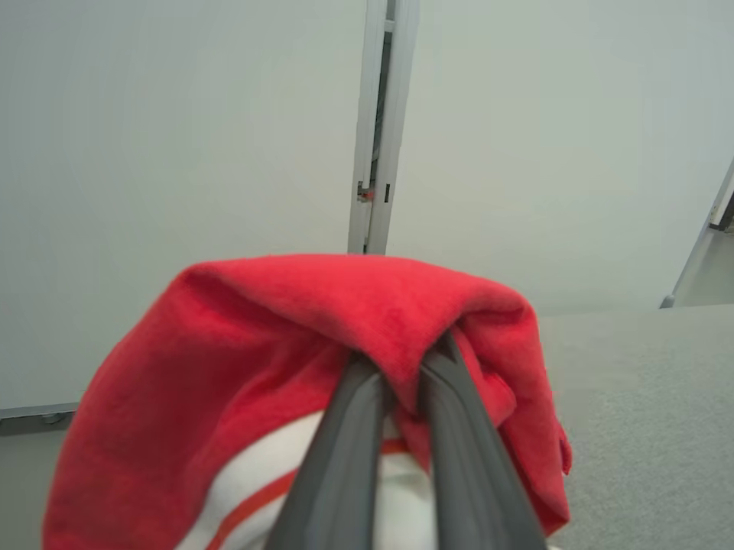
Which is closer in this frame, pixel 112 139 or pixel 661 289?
pixel 112 139

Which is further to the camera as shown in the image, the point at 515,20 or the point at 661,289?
the point at 661,289

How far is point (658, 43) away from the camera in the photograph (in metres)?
0.703

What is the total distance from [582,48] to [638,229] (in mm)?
491

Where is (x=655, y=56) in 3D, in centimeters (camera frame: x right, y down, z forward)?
(60.0, -45.8, 71.5)

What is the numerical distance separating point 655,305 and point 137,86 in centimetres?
135.2

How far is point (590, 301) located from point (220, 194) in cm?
93.4

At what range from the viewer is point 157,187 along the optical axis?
1.916 ft

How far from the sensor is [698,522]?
0.856 ft

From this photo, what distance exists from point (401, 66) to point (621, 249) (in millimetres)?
736

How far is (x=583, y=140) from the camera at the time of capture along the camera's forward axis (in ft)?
2.470

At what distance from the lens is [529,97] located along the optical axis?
68.1 centimetres

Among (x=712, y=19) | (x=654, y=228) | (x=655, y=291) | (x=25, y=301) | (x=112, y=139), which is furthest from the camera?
(x=655, y=291)

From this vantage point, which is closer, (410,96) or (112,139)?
(112,139)

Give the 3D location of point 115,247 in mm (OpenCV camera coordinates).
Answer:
(-391, -42, 603)

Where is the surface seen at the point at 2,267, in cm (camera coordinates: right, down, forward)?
(-54.0, -1.1, 56.8)

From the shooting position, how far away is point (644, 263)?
968 millimetres

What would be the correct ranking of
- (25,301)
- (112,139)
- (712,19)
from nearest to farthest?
(112,139) → (25,301) → (712,19)

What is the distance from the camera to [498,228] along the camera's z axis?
0.787 m

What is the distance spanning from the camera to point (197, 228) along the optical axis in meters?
0.626

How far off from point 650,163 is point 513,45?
1.579ft

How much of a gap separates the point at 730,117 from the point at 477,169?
0.729 meters

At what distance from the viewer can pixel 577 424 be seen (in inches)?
13.75
